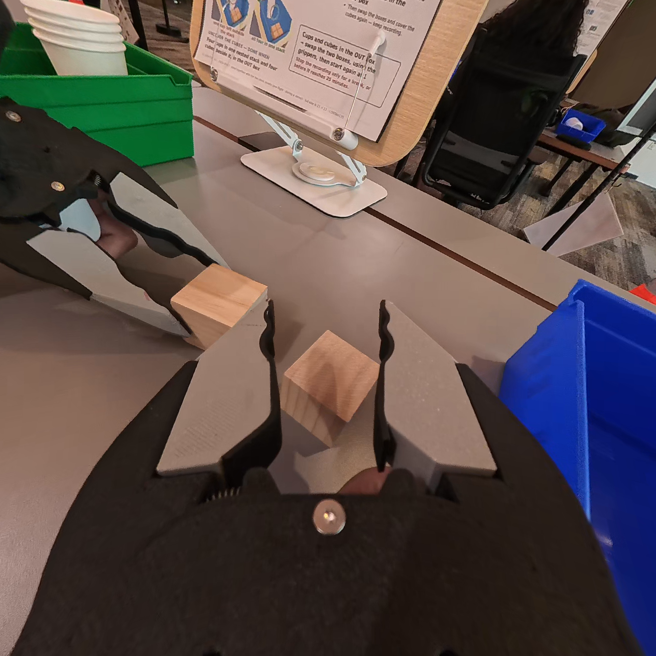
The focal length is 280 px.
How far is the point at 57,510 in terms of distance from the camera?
5.97 inches

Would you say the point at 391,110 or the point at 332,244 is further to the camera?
the point at 332,244

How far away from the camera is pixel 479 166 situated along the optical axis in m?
1.53

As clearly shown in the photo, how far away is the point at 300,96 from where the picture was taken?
1.042ft

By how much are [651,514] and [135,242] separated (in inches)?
18.41

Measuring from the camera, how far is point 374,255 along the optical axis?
1.210 feet

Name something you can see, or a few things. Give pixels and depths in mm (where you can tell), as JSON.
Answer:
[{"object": "green bin", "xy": [106, 106], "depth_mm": 317}, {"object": "blue bin", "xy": [585, 390]}, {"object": "white stand", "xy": [319, 184], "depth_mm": 453}]

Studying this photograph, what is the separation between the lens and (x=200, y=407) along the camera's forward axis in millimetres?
75

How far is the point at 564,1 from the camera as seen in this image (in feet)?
3.57

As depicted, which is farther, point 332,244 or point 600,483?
point 332,244

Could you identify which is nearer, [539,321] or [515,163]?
[539,321]

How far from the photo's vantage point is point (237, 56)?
339mm

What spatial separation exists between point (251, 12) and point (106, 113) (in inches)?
8.07

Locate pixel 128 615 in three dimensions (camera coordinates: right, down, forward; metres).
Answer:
(-0.028, 0.041, 0.039)

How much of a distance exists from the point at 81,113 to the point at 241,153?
0.23 meters

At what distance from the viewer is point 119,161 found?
193 millimetres

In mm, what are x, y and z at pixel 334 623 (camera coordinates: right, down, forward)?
(1, 41, 39)

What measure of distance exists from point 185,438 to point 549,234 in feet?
7.99
